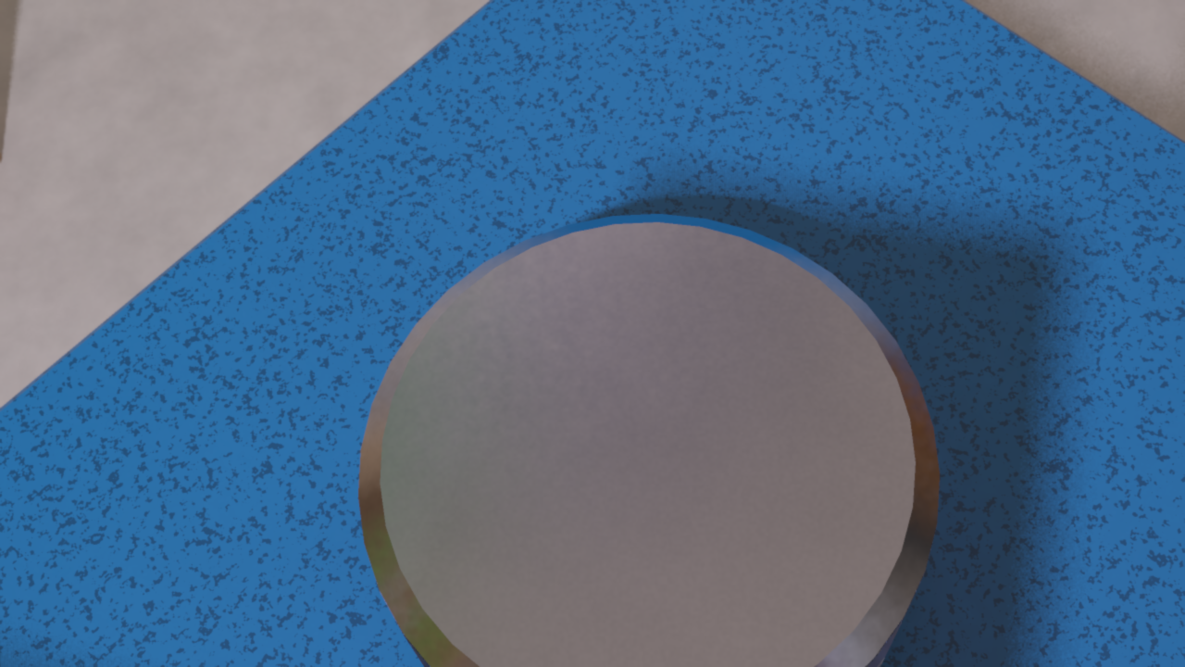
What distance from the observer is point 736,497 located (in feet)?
0.670

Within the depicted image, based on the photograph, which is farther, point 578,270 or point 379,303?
point 379,303

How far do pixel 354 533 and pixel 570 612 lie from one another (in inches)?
2.28

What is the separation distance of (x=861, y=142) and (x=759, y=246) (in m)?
0.060

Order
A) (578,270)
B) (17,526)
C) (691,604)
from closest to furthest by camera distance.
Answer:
(691,604)
(578,270)
(17,526)

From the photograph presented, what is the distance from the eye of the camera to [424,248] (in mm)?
266

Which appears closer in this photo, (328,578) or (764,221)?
(328,578)

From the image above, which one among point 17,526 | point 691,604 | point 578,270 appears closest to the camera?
point 691,604

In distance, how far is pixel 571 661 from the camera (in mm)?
195

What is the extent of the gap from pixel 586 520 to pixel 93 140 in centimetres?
126.1

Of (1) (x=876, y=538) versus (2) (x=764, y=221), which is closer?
(1) (x=876, y=538)

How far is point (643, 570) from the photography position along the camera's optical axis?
200mm

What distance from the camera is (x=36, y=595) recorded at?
24.0 centimetres

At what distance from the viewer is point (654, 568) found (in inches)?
7.88

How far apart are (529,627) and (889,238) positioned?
0.350 ft

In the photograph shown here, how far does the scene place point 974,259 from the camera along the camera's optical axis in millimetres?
259

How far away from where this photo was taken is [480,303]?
0.724 feet

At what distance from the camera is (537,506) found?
0.205 meters

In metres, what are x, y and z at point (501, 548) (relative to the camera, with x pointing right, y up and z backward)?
(-0.013, -0.030, -0.203)

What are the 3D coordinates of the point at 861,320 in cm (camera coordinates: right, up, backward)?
(4.0, 0.2, -21.6)

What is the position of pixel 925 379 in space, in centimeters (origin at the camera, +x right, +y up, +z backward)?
(5.7, -0.8, -24.9)

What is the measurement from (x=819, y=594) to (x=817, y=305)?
0.045 m

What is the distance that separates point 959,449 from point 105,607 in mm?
145
